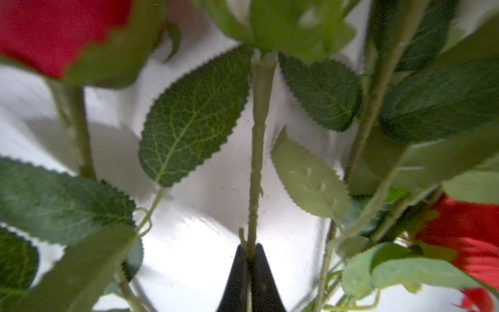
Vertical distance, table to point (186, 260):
0.0 centimeters.
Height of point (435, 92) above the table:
2.7 centimeters.
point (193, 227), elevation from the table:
0.0 centimeters.
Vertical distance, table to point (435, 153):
3.4 centimeters.
